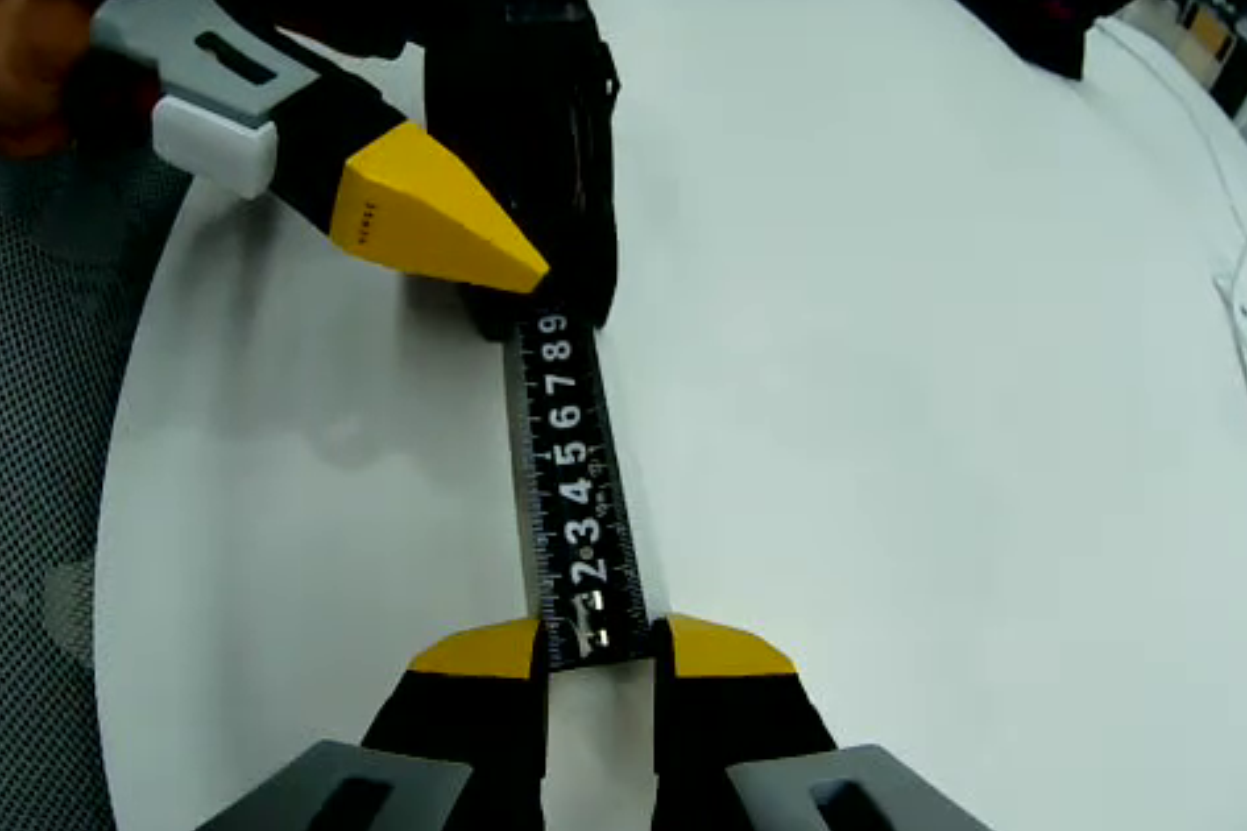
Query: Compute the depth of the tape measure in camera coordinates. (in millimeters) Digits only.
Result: 106
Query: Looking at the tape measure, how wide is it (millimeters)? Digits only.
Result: 23
